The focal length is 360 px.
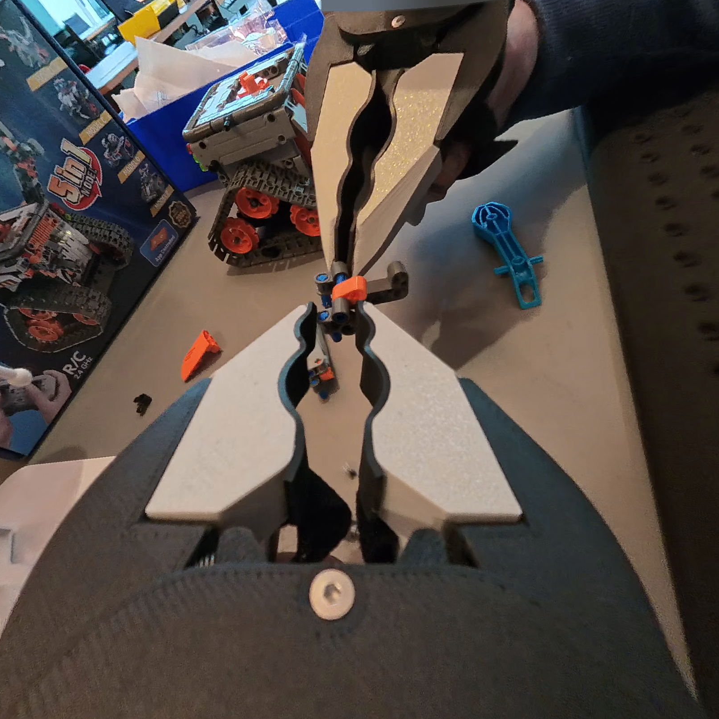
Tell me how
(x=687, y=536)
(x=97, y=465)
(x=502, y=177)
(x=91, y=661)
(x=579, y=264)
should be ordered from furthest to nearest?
(x=502, y=177), (x=97, y=465), (x=579, y=264), (x=687, y=536), (x=91, y=661)

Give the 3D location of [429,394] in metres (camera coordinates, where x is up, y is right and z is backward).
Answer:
(-0.008, 0.017, -0.091)

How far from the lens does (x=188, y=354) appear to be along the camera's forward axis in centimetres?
28.9

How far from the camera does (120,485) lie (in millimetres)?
66

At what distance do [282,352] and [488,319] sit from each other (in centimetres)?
16.4

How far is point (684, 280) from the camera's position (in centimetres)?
18.2

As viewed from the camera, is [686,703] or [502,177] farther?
[502,177]

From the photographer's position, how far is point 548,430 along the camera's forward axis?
186 millimetres

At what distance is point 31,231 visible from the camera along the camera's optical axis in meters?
0.285

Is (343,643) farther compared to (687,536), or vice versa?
(687,536)

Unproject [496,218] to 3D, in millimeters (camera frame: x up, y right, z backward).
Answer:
(101, 95, -258)

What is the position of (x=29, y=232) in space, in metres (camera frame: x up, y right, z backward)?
(0.109, -0.282, -0.283)

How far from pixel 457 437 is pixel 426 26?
17.3 centimetres

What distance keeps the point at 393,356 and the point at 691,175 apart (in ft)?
0.759

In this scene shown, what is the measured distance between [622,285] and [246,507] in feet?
0.721

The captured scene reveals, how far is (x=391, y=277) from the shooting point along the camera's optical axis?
0.492 feet

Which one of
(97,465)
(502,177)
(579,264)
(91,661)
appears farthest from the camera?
(502,177)

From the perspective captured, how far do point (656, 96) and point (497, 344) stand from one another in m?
0.212

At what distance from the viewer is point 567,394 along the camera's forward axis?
0.192 meters

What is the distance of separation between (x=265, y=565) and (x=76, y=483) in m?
0.298

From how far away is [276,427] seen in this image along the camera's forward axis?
79mm

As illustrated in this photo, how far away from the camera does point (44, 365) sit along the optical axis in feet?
0.992

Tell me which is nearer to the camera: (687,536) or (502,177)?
(687,536)
